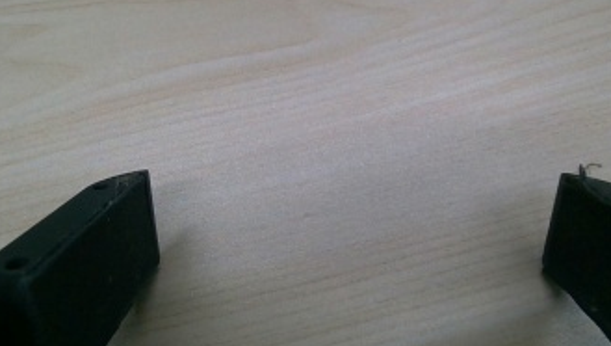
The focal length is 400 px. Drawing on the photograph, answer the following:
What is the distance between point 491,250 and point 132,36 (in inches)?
4.88

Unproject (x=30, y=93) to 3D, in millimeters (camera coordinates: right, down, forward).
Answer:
(-83, -24, 122)

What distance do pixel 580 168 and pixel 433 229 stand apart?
0.145 ft

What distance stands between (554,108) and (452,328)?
0.231 feet

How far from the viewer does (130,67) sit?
125 millimetres

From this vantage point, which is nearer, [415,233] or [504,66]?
[415,233]

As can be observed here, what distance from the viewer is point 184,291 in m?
0.095

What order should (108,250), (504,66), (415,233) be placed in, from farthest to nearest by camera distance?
(504,66) → (415,233) → (108,250)

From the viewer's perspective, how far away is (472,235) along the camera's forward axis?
3.89 inches

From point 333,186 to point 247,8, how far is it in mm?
71

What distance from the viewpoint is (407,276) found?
0.312 ft

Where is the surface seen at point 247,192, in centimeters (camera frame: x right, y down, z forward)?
(-1.5, 0.5, 10.6)

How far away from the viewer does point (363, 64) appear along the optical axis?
0.405ft

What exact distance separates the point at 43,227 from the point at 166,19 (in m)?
0.092

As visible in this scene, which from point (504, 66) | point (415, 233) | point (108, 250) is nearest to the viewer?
point (108, 250)

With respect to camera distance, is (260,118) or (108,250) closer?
(108,250)

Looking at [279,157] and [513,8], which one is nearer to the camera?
[279,157]

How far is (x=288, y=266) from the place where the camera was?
0.097 metres

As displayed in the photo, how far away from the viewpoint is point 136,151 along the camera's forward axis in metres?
0.112

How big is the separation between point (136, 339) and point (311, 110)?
0.238 feet

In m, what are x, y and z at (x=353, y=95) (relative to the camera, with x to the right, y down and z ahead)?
(0.014, -0.023, 0.118)

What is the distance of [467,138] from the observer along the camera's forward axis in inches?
4.36

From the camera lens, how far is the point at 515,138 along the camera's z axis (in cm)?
11.0
